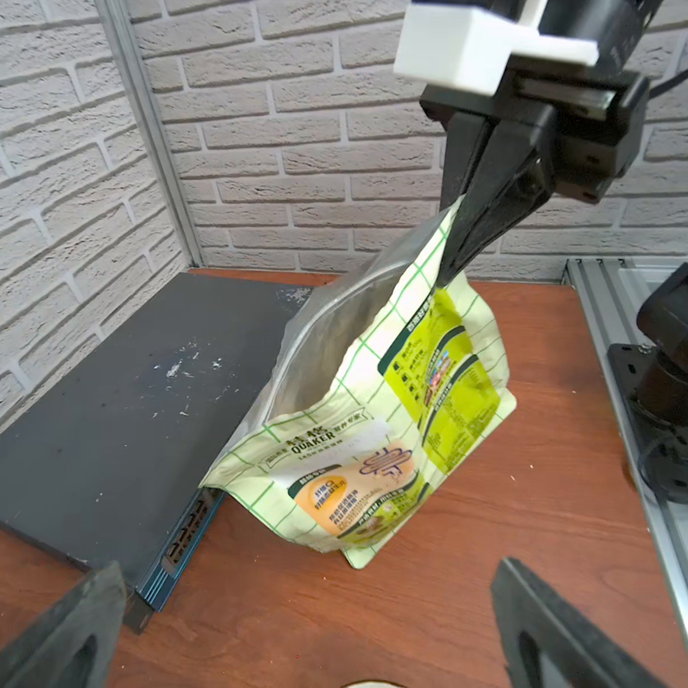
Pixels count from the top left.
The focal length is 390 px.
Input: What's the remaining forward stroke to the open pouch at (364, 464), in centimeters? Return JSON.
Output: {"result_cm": 11.4}
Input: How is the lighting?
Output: Bright and fairly even.
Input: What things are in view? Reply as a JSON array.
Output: ["Quaker bag", "black robot gripper", "flat dark device with ports", "wooden surface", "brick-patterned walls", "metal rails", "gripper fingers"]
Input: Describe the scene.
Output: A black robot gripper holds the edge of an open, pale green Quaker bag above a reddish-brown wooden surface. A flat dark device with ports along its front edge lies to the left, and pale brick-patterned walls stand behind. Two dark gripper fingers show at the bottom corners.
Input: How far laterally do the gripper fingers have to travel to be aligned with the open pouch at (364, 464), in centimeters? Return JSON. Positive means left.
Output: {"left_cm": -3.2}
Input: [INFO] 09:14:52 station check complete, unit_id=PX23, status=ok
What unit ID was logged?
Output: The logged unit ID is PX23.
